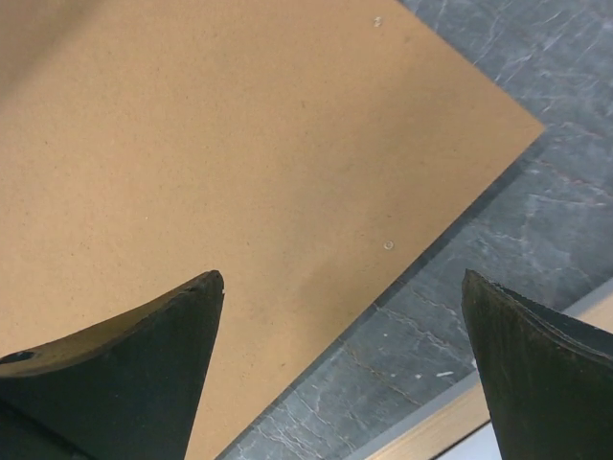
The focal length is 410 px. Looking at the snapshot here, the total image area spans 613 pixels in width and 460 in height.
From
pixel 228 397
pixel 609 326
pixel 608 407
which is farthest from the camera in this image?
pixel 228 397

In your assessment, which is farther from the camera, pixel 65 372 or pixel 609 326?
pixel 609 326

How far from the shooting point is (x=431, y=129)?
19.5cm

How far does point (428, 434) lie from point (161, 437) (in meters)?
0.127

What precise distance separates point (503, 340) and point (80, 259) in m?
0.222

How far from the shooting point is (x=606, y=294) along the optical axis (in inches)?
7.02

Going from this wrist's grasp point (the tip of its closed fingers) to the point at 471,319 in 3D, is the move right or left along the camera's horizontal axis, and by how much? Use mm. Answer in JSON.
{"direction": "right", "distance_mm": 42}

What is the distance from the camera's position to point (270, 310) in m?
0.211

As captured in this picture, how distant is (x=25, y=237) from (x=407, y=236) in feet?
0.704

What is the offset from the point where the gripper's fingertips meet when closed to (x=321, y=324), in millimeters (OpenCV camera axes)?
(-5, 29, 55)

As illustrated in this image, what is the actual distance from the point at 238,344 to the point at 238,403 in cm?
3.0

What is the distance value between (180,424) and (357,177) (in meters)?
0.132

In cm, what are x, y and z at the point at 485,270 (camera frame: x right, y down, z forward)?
(9.1, 2.1, 20.4)

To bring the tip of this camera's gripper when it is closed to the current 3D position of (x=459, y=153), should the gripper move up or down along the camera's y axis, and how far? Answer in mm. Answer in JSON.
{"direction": "up", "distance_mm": 54}

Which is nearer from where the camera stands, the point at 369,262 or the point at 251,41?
the point at 369,262

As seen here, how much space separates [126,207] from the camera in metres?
0.234

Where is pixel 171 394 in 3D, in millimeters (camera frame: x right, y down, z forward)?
(-35, 43, 110)

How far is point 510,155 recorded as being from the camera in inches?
7.25

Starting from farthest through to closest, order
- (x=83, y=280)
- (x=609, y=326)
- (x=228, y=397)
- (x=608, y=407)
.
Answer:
1. (x=83, y=280)
2. (x=228, y=397)
3. (x=609, y=326)
4. (x=608, y=407)

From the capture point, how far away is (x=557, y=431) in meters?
0.078

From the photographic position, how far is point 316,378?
0.216 meters

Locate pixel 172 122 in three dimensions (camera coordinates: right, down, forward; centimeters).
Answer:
(-7.1, -5.8, 23.0)

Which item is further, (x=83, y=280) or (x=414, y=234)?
(x=83, y=280)

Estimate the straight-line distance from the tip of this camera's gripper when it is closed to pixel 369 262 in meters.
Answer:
0.053

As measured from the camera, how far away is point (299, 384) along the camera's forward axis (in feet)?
0.715

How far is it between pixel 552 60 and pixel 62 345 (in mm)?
244

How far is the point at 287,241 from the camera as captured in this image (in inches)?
8.29
